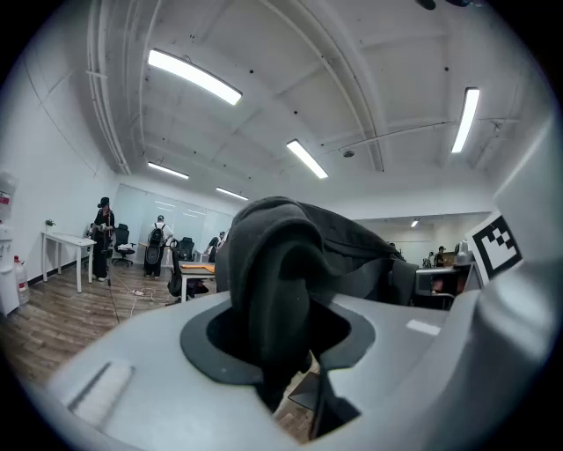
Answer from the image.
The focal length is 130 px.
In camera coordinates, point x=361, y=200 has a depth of 316.1 cm.
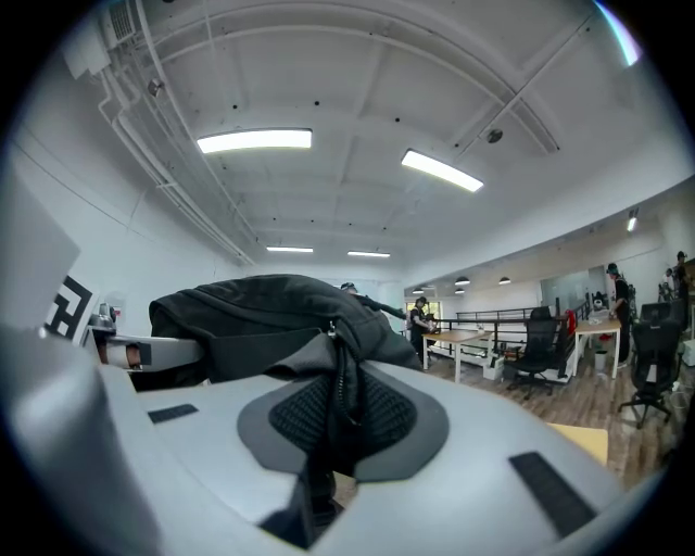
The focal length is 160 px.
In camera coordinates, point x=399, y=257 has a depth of 588.3 cm.
